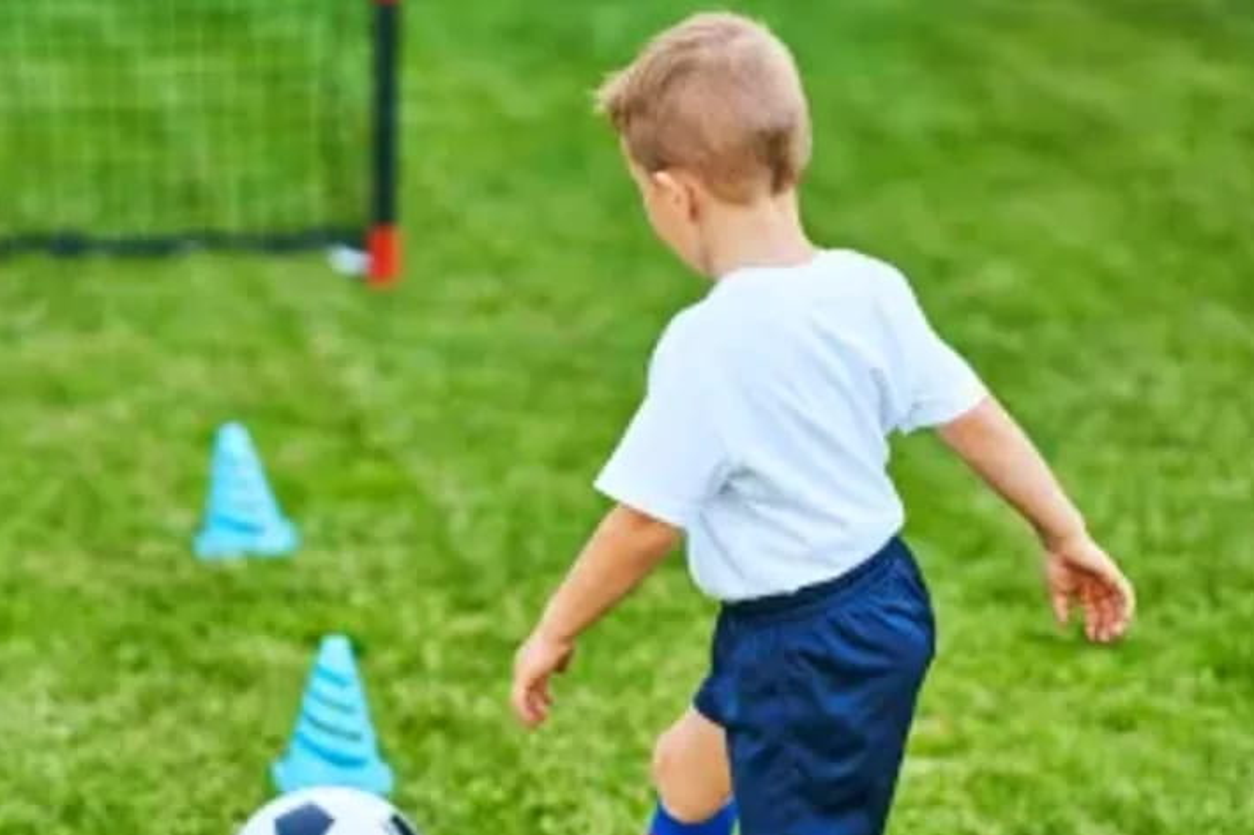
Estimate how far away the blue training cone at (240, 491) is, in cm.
990.0
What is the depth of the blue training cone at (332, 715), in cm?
792.8
